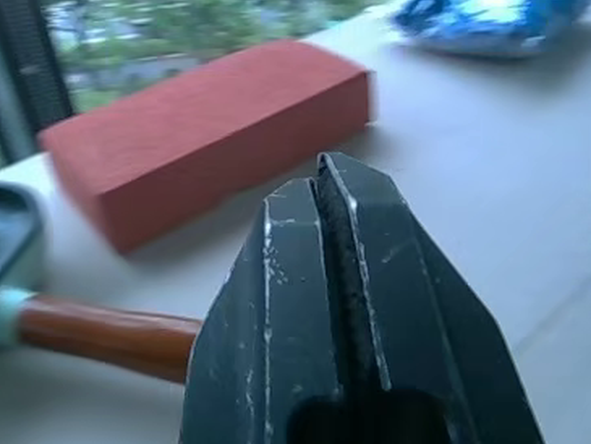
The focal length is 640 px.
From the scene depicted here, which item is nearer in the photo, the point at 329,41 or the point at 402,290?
the point at 402,290

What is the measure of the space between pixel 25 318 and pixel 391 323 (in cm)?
31.2

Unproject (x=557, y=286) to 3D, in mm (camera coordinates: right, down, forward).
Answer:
(144, 34, 362)

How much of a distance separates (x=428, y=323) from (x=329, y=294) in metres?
0.011

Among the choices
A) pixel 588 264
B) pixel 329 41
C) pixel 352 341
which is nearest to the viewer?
pixel 352 341

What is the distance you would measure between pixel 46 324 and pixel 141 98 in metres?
0.241

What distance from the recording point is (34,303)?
337 mm

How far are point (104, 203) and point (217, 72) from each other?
7.10 inches

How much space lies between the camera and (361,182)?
3.34 inches

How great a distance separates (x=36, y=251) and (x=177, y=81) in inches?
8.03

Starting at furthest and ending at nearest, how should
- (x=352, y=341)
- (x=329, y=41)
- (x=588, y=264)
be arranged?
(x=329, y=41)
(x=588, y=264)
(x=352, y=341)

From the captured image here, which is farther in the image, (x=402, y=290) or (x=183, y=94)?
(x=183, y=94)

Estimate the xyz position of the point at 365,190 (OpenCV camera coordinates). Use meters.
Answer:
(0.009, -0.004, 0.082)

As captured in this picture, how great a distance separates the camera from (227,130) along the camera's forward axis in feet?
1.470

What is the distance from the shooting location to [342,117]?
0.501 m

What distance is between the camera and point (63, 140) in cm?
46.7

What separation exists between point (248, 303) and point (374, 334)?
14mm

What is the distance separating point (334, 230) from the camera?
0.080 metres

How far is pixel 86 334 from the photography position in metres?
0.317

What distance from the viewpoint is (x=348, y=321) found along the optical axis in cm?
6.8

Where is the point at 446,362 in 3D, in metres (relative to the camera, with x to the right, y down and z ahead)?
(0.014, 0.013, 0.063)

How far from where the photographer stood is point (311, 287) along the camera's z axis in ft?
0.225
